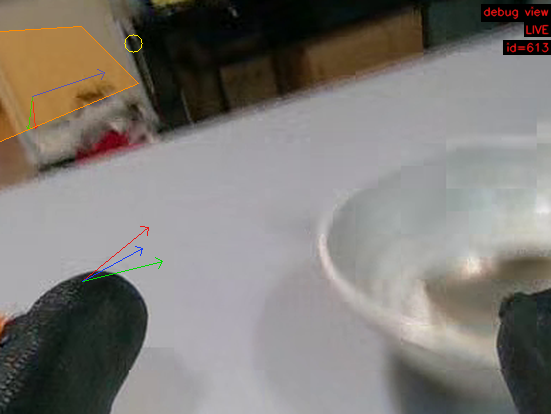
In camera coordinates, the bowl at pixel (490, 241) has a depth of 0.28 m.
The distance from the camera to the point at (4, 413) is 0.06 m.
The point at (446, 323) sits 0.26 m from the camera.
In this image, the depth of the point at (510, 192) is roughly 0.28 m.
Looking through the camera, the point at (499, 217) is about 0.28 m away.
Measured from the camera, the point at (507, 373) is 0.09 m away.
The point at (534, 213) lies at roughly 0.27 m from the camera.
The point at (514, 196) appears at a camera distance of 0.28 m.
